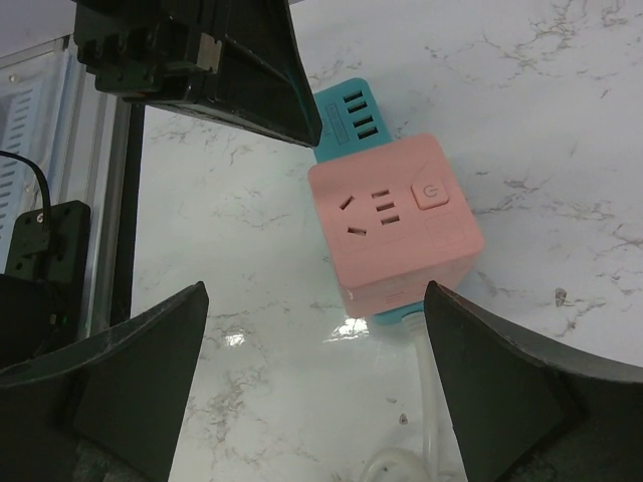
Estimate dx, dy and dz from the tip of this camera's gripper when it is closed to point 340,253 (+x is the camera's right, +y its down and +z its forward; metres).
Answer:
(0.010, -0.016, 0.007)

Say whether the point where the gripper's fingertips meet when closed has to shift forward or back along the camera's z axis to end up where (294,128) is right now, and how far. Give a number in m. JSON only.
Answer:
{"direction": "forward", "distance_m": 0.032}

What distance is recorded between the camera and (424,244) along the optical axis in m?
0.152

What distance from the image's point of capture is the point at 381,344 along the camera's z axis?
0.233 metres

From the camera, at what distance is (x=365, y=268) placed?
152 millimetres

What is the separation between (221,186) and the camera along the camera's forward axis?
30.2 centimetres

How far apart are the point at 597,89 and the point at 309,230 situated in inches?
8.14

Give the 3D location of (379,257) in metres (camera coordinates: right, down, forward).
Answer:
(0.023, 0.006, 0.153)

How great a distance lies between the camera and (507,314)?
0.722ft

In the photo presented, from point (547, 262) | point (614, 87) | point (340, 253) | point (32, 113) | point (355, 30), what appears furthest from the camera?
point (32, 113)

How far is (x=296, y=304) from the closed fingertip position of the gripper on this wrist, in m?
0.108

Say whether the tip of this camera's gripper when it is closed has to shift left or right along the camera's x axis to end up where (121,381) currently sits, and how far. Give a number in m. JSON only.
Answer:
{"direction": "left", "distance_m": 0.042}

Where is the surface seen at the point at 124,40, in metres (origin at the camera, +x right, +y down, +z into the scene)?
(-0.060, -0.062, 0.119)

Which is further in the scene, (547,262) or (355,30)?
(355,30)

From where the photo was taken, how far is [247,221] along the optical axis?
285 millimetres

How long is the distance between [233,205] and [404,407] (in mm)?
180

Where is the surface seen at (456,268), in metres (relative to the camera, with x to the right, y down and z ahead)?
(0.056, 0.011, 0.160)

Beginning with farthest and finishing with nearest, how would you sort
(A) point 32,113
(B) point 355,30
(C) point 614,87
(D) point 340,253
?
(A) point 32,113 → (B) point 355,30 → (C) point 614,87 → (D) point 340,253

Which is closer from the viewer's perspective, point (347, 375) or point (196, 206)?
point (347, 375)

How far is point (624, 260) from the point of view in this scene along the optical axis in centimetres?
21.3

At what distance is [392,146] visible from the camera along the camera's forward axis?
171 mm

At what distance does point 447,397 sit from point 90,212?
316 millimetres

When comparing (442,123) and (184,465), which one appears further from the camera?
(442,123)

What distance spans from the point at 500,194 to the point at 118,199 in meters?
0.295

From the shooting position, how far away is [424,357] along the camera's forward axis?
0.734 ft

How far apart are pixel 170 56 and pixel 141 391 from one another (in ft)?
0.296

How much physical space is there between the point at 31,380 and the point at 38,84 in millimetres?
450
